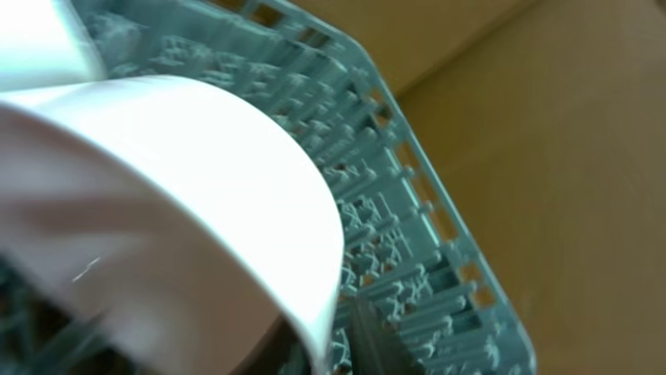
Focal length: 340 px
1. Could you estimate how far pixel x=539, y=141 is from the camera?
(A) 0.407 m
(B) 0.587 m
B
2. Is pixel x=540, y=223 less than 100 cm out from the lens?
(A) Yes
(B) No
A
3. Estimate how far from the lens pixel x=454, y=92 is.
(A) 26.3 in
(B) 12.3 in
A
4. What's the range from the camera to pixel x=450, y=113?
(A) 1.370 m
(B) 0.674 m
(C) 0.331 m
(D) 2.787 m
B
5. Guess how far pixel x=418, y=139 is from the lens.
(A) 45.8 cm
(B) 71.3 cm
B
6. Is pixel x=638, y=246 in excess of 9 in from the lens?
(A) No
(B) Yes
B
